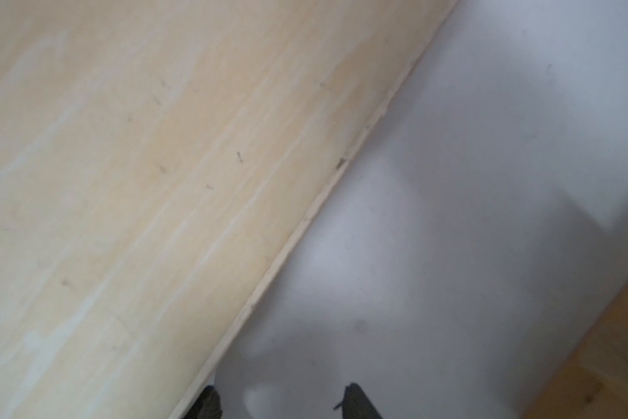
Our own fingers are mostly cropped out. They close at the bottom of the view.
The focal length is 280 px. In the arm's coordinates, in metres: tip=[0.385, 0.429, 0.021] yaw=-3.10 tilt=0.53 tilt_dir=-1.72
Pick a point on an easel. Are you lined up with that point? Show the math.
Easel: pixel (591, 403)
Where the gripper would land: (281, 391)
Gap right in the picture ≈ 0.106 m
Gap up in the picture ≈ -0.001 m
Picture right, in the arm's axes = (cos(yaw), sin(yaw)) = (cos(-3.10), sin(-3.10)) = (-0.999, -0.042)
Picture up, in the arm's axes = (-sin(yaw), cos(yaw)) = (0.042, -0.999)
Move = gap right × picture right + gap up × picture up = 0.106 × (-0.999, -0.042) + (-0.001) × (0.042, -0.999) = (-0.106, -0.003) m
Target = tip + move = (0.385, 0.429) + (-0.106, -0.003) = (0.279, 0.426) m
Distance to move = √((-0.106)² + (-0.003)²) = 0.106 m
Lined up (within 0.02 m)? 0.106 ≥ 0.02, so no
